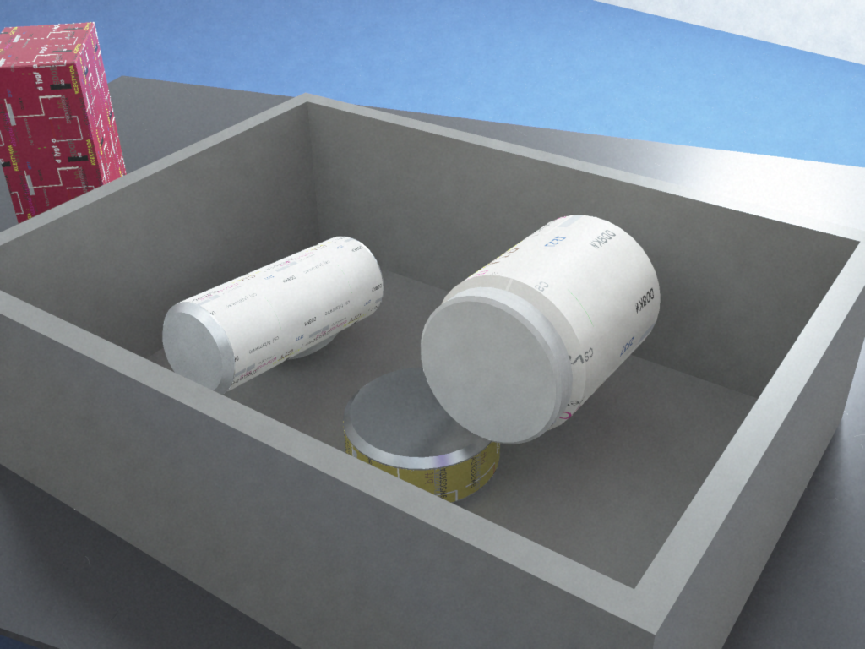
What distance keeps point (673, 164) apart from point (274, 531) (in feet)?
1.931

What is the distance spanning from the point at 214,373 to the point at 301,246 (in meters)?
0.239

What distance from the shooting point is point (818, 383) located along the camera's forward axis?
428mm

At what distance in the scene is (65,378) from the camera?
44.4cm

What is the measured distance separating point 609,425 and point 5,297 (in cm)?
33.0

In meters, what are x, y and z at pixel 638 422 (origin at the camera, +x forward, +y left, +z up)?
(0.559, -0.120, -0.057)

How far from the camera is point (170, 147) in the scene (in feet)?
2.995

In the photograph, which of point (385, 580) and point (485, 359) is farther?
point (485, 359)

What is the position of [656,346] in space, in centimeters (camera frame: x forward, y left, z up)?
(60.0, -14.0, -1.3)

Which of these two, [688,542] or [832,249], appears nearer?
[688,542]

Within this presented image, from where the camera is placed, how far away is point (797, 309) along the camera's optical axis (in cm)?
53.3

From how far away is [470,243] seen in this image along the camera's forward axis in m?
0.650

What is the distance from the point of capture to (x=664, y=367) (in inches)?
23.77

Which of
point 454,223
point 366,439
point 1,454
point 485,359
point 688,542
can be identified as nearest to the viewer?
point 688,542

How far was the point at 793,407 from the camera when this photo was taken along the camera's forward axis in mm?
389

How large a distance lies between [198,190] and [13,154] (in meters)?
0.160

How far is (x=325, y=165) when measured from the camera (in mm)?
694
